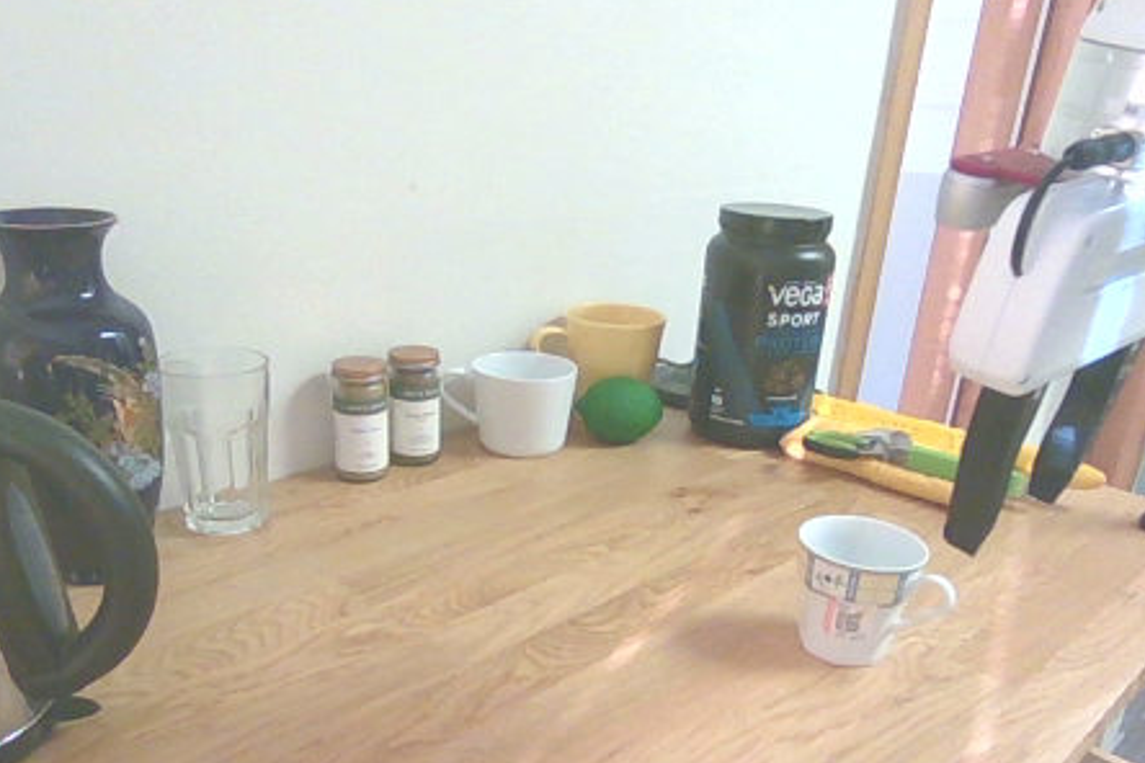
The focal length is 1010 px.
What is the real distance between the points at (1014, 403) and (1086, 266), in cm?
7.1
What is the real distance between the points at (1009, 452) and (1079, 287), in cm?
8.6
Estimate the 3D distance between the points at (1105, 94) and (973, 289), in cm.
9.2
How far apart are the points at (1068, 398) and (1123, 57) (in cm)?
18.3
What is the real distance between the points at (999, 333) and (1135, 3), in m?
0.134
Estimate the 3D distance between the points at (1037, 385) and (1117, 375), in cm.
10.4
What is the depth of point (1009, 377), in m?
0.410
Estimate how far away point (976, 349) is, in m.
0.412
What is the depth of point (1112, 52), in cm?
39.8
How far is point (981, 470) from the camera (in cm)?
47.4
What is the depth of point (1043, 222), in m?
0.382
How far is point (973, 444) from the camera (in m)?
0.471
